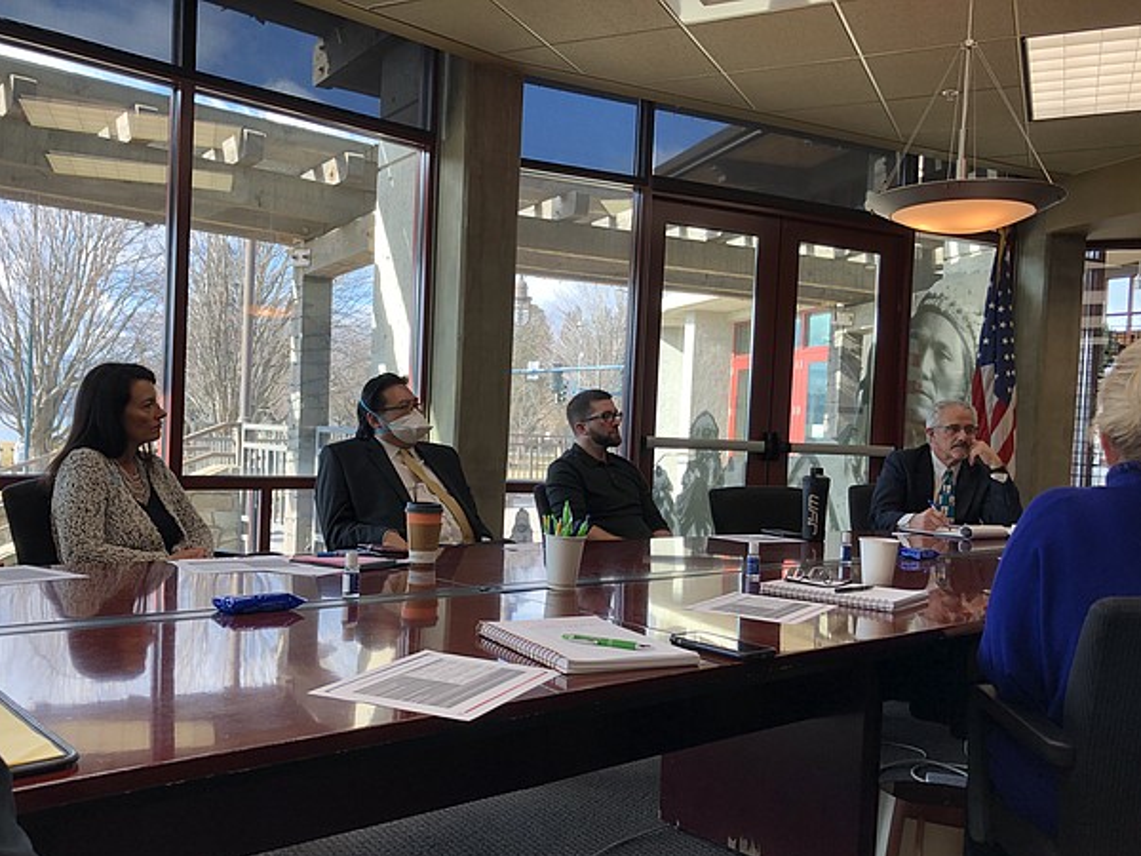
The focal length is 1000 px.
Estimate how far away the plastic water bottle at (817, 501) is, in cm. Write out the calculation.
Edges: (817, 466), (811, 543)
Physical span parallel to the image plane ≈ 27.1 cm
Span in pixels = √((817 − 811)² + (543 − 466)²) = 77 px
Distance = focal length × physical span ÷ span in pixels = 1000 × 27.1 ÷ 77 = 351.9 cm
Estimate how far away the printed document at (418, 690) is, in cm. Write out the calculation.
Edges: (310, 693), (555, 672)
Physical span parallel to the image plane ≈ 32.9 cm
Span in pixels = √((555 − 310)² + (693 − 672)²) = 246 px
Distance = focal length × physical span ÷ span in pixels = 1000 × 32.9 ÷ 246 = 133.7 cm
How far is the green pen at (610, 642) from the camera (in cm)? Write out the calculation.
Edges: (562, 636), (647, 647)
Physical span parallel to the image plane ≈ 13.6 cm
Span in pixels = √((647 − 562)² + (647 − 636)²) = 86 px
Distance = focal length × physical span ÷ span in pixels = 1000 × 13.6 ÷ 86 = 158.1 cm
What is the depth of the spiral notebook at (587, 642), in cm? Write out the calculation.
Edges: (478, 629), (698, 663)
Physical span parallel to the image plane ≈ 34.6 cm
Span in pixels = √((698 − 478)² + (663 − 629)²) = 223 px
Distance = focal length × physical span ÷ span in pixels = 1000 × 34.6 ÷ 223 = 155.2 cm
